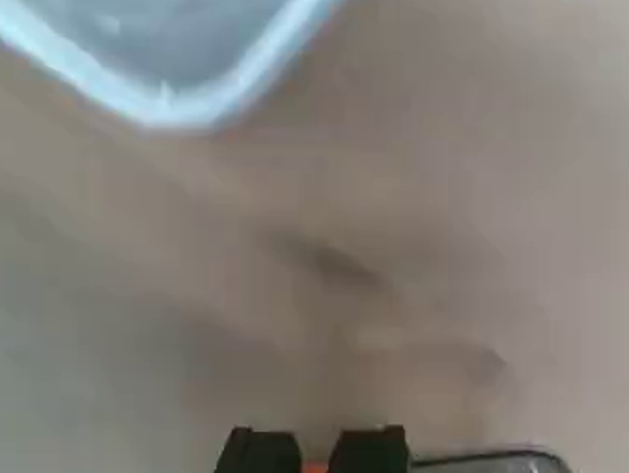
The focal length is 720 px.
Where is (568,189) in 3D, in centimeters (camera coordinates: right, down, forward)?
(7.4, -1.4, 20.5)

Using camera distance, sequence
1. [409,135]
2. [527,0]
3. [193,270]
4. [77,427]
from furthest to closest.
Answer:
[77,427] → [193,270] → [409,135] → [527,0]

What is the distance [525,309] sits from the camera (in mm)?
227

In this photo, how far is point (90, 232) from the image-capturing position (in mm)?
219

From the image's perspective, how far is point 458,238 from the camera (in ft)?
0.70

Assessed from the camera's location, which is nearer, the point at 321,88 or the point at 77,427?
the point at 321,88

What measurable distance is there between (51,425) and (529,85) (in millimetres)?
196

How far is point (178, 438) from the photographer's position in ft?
0.85

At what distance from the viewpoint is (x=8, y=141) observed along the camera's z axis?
20.5 centimetres

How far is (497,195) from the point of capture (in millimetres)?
207

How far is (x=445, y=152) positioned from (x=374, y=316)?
6.0 centimetres

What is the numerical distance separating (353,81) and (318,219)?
0.04 meters

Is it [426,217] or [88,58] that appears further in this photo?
[426,217]

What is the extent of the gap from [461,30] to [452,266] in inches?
2.84

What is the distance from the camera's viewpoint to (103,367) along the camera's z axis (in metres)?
0.24

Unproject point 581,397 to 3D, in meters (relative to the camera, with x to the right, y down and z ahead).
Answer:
(0.093, 0.056, 0.245)

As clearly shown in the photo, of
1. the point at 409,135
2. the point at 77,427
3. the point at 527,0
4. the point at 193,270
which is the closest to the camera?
the point at 527,0

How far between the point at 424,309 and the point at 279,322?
0.05 meters

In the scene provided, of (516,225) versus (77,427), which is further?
(77,427)

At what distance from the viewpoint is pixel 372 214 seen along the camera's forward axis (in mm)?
212

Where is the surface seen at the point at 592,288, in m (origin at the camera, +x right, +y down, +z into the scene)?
(0.088, 0.016, 0.222)

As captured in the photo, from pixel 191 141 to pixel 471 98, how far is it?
3.05 inches

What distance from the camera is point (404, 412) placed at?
0.824 feet
